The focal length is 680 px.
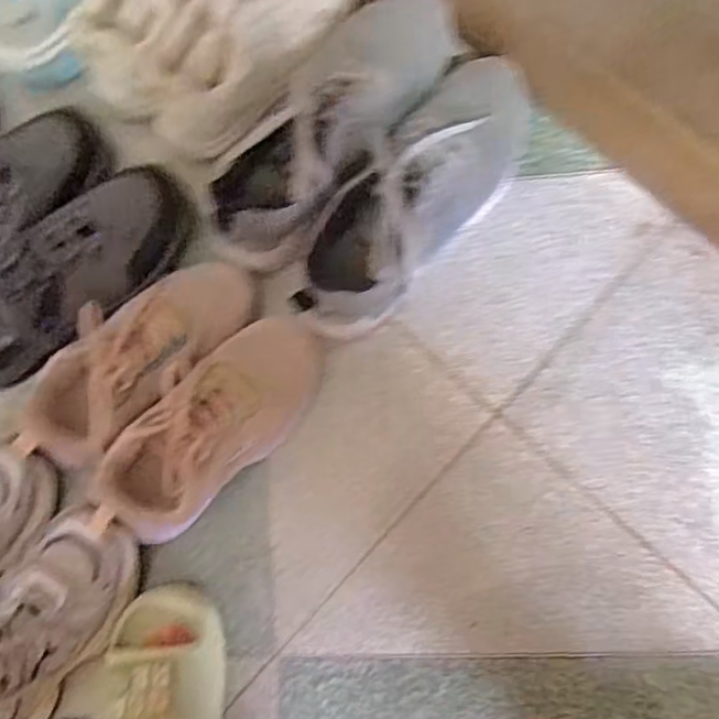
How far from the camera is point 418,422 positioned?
63.1cm

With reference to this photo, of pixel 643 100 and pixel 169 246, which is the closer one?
pixel 643 100

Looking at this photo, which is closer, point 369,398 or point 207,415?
point 207,415

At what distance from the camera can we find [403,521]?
61.4 cm

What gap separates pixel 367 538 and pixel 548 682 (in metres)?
0.204

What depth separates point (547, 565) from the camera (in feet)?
1.973

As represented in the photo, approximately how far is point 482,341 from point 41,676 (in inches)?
19.46

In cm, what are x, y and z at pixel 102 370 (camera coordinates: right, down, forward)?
(-22.3, 1.1, 58.3)

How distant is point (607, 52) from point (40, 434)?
0.564m

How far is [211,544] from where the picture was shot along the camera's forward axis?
0.624 metres

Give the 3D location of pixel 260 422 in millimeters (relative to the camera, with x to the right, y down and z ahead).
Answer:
(-91, 58, 614)

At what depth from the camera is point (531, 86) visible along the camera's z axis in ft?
2.051

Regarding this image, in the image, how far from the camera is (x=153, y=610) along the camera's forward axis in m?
0.592

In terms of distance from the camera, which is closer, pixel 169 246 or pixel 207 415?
pixel 207 415

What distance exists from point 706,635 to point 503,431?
246 mm

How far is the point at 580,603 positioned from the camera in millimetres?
597

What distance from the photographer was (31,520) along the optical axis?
0.609 metres

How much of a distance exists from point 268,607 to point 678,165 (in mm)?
515

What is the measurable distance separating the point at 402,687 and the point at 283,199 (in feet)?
1.475

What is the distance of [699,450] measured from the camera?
61.0 centimetres

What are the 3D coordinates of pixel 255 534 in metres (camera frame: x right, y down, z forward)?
(-0.097, 0.164, 0.621)
